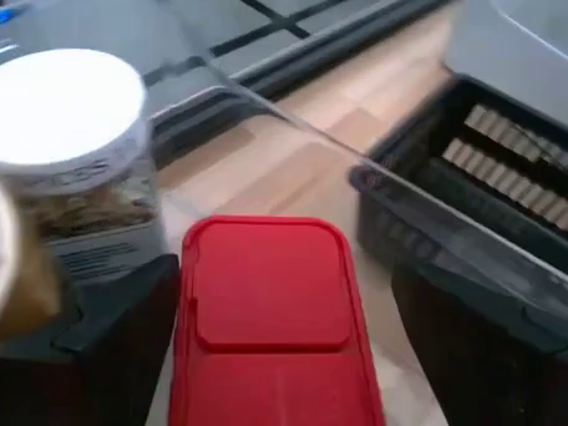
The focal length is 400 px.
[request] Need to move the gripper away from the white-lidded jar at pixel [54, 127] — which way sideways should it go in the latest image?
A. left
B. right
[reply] B
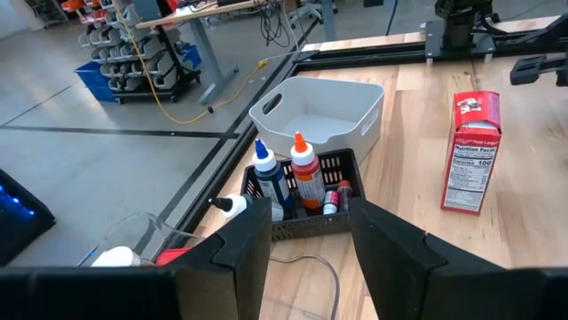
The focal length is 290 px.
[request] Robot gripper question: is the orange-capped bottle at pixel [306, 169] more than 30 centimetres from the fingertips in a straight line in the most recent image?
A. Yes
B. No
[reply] B
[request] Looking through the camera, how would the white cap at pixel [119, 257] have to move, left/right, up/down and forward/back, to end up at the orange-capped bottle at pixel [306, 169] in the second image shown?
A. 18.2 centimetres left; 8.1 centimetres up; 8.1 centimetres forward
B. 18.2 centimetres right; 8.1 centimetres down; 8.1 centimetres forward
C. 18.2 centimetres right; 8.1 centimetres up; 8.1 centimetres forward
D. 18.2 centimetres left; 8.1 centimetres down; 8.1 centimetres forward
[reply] C
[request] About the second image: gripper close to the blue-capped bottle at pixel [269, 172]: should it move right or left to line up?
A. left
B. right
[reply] A
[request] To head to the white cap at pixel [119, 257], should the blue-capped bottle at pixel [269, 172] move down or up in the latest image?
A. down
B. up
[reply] A
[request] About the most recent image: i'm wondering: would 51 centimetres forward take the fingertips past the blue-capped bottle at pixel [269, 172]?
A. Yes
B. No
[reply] A
